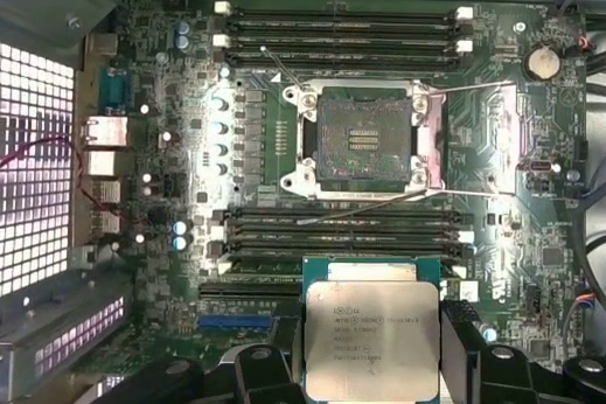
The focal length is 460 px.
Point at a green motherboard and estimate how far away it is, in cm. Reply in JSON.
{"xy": [424, 118], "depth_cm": 29.1}
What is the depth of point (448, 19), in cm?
29.2
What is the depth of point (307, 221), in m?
0.29
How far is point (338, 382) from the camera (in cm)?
14.3
